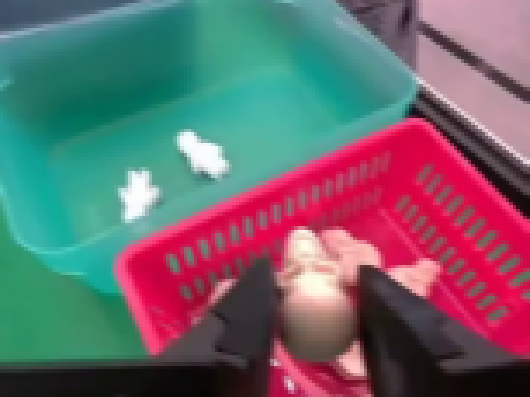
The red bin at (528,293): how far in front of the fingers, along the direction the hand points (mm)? 54 millimetres
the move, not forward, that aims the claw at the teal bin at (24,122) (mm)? Left by 149 millimetres, up by 23 millimetres
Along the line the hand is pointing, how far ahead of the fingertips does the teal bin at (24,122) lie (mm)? 127 millimetres
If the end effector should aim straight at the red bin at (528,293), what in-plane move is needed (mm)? Right by 94 millimetres, down by 37 millimetres
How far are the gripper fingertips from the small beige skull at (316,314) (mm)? 19 millimetres
